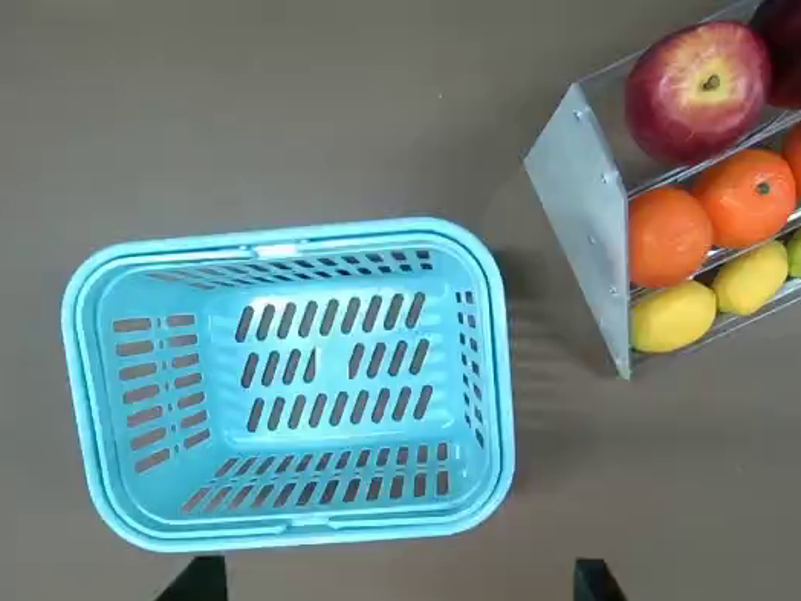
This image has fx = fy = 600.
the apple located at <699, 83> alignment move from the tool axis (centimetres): right: 15, then up: 19
